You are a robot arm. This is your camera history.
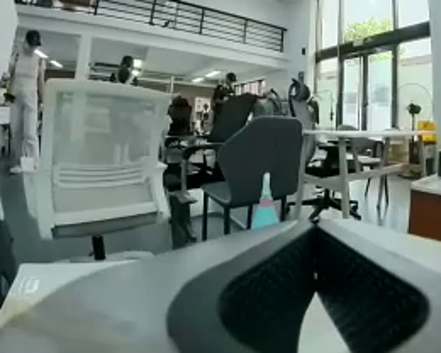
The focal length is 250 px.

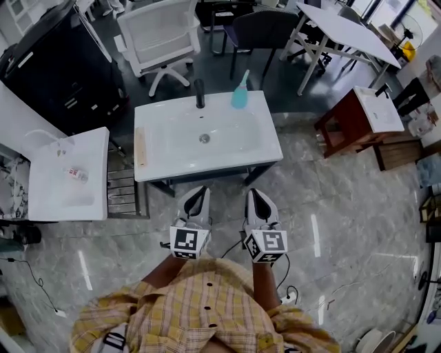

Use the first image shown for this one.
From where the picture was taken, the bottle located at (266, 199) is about 0.6m away.
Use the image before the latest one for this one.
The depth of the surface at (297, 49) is 5.5m.
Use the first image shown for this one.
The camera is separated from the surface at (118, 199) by 1.0m.
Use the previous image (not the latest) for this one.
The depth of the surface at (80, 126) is 0.9m.
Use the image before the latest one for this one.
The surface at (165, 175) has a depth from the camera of 1.6m.
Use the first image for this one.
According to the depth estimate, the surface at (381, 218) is 2.0m from the camera.
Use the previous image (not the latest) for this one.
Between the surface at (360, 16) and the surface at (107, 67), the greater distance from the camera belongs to the surface at (107, 67).
